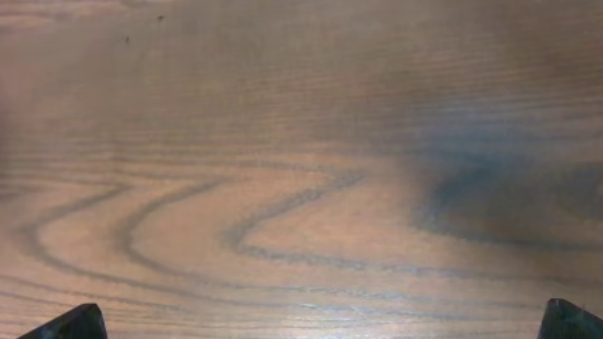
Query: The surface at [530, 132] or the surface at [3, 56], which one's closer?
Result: the surface at [530, 132]
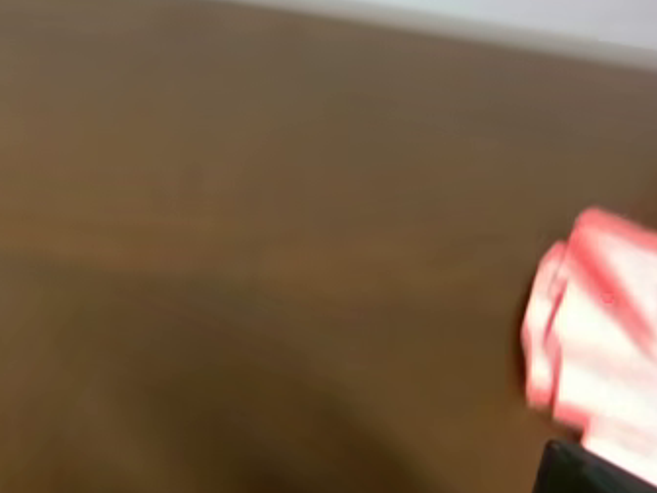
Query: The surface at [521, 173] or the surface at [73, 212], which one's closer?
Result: the surface at [73, 212]
